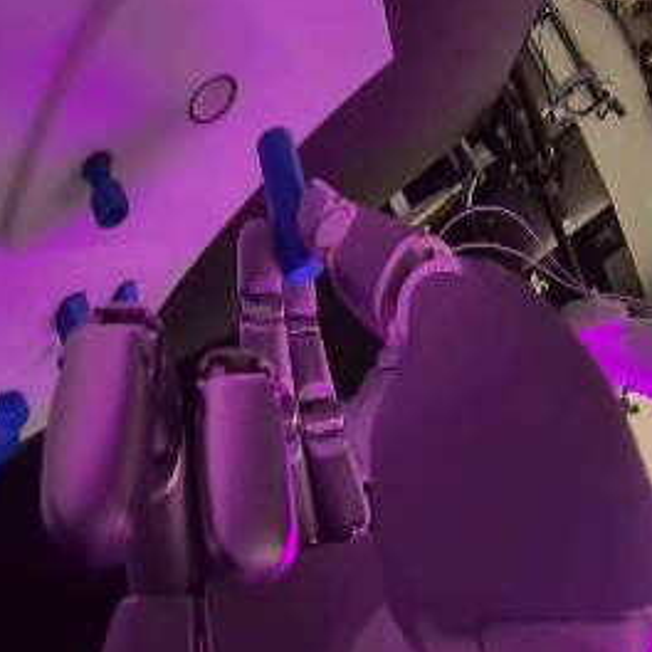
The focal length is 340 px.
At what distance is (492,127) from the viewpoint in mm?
528

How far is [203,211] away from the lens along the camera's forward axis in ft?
0.669

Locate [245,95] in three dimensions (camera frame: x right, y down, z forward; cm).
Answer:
(-4.0, -8.7, 14.2)

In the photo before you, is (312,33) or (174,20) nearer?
(174,20)

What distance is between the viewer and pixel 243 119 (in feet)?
0.511

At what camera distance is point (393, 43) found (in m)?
0.180

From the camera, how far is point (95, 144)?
0.100 meters

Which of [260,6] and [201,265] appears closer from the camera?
[260,6]

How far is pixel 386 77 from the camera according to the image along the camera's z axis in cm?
21.3

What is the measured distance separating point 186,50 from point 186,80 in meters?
0.011

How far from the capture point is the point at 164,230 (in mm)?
186

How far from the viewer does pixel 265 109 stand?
0.162 m

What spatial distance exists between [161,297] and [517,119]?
0.554 metres

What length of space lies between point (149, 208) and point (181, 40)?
0.080 metres

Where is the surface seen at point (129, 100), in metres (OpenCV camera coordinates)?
(-0.070, -0.063, 0.097)

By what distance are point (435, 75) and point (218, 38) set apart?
225 mm
